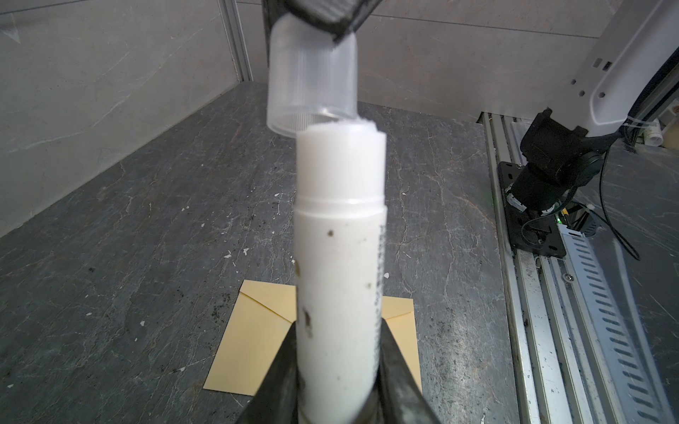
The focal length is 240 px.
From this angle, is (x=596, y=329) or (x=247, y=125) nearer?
(x=596, y=329)

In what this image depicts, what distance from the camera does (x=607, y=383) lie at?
0.247 meters

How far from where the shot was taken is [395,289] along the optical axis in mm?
310

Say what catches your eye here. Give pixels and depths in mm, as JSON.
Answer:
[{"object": "translucent plastic cap", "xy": [311, 84], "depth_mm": 58}, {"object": "white cylindrical glue stick", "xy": [340, 276], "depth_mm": 56}]

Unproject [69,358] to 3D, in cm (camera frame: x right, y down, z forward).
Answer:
(-28.9, 15.9, 25.4)

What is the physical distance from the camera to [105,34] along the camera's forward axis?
0.438 m

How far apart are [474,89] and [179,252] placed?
0.715 m

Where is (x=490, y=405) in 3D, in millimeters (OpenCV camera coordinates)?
(150, 190, 235)

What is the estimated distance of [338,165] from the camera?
0.053 metres

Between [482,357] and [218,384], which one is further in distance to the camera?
[482,357]

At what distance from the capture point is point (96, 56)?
433 mm

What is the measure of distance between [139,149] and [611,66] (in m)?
0.754

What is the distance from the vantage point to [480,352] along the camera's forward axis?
26.5cm

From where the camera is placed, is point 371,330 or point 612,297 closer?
point 371,330

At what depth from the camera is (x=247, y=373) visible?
0.247 meters

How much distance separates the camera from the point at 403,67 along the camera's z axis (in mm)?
628

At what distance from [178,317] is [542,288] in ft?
1.542

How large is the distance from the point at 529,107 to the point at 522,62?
0.361ft
